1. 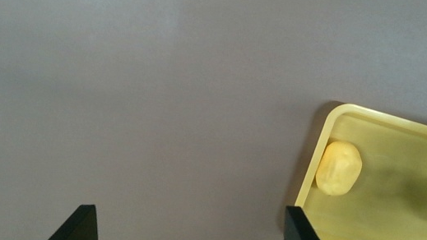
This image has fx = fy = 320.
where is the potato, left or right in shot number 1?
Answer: right
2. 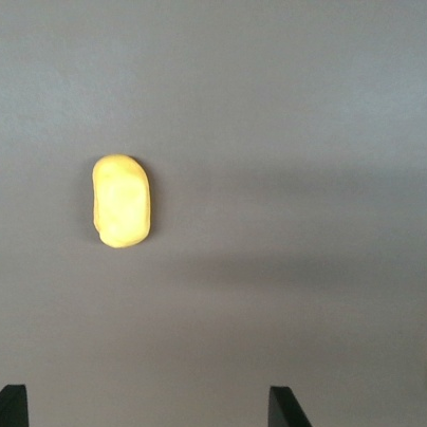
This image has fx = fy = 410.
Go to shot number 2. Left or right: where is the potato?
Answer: left
